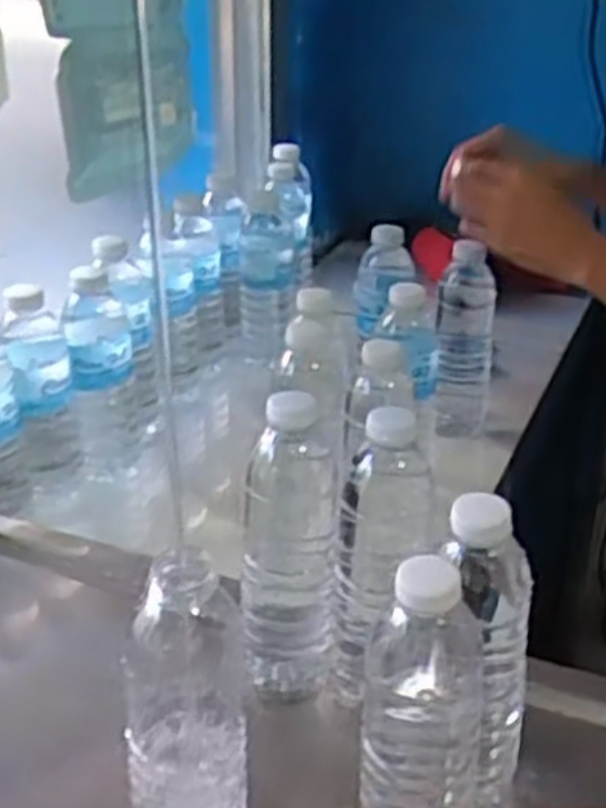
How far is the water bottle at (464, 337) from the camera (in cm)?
103.5
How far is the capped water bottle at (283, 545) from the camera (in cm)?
65.6
